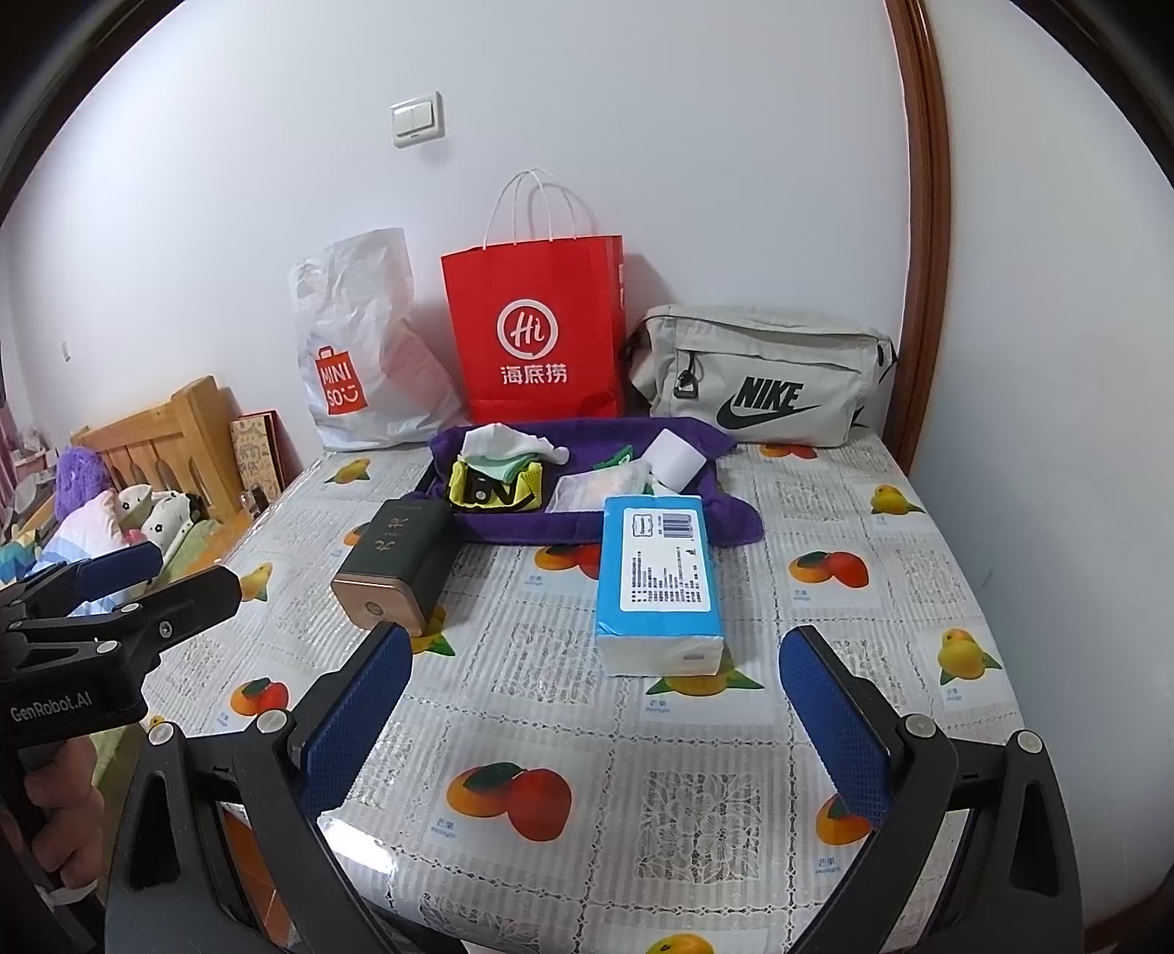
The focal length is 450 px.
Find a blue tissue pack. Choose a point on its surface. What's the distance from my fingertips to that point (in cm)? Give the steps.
Where the fingertips would meet: at (600, 623), depth: about 12.9 cm
Blue tissue pack: at (656, 579), depth: about 32.8 cm
Forward = object depth - fingertip depth = 32.8 - 12.9 = 19.9 cm
Right of the fingertips: about 4.3 cm
Down from the fingertips: about 2.3 cm
Distance = sqrt(forward^2 + right^2 + down^2) = sqrt(19.9^2 + 4.3^2 + 2.3^2) = 20.5 cm
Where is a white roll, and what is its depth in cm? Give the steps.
Position in the image: (678, 458)
Opposite edges: (657, 480), (686, 442)
Size in the image = sqrt((686 - 657)^2 + (480 - 442)^2) = 48 px
Actual size: about 5.0 cm
Depth = focal length * actual size / size in the image = 450 * 5.0 / 48 = 46.9 cm
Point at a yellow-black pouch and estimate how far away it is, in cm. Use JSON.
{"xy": [497, 489], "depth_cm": 49.5}
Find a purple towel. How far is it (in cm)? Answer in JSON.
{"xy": [513, 525], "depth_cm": 43.6}
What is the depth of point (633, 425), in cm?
59.2
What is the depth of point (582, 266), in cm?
51.5
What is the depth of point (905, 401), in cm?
63.9
